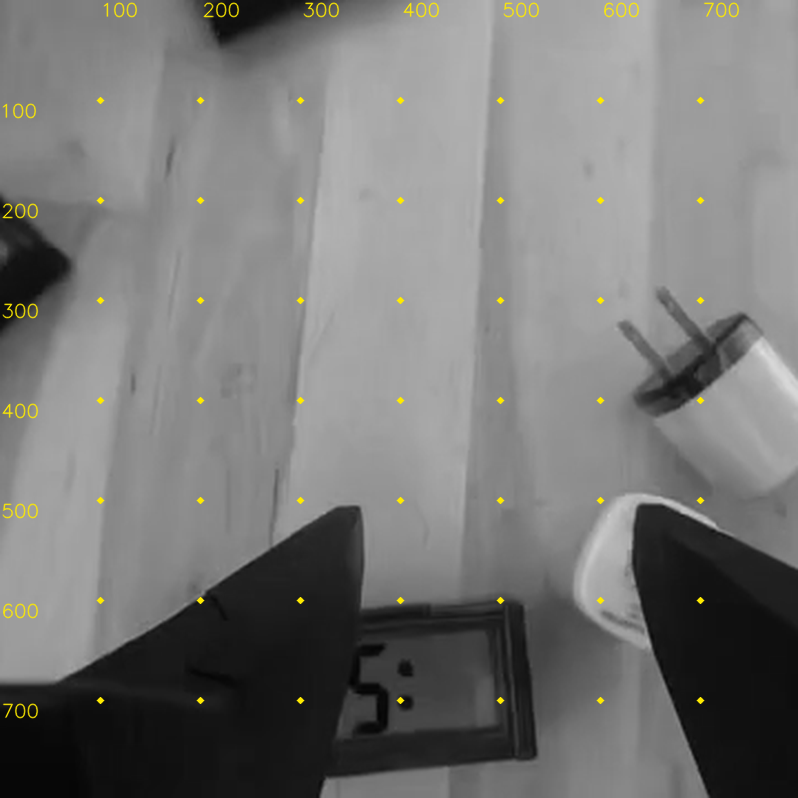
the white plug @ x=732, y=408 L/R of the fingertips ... right
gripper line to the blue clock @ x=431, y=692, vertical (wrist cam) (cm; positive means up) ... -5.8
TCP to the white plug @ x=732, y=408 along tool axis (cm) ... 5.1
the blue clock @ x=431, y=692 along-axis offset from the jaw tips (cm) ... 3.0
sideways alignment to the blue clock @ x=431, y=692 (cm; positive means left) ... 1.2
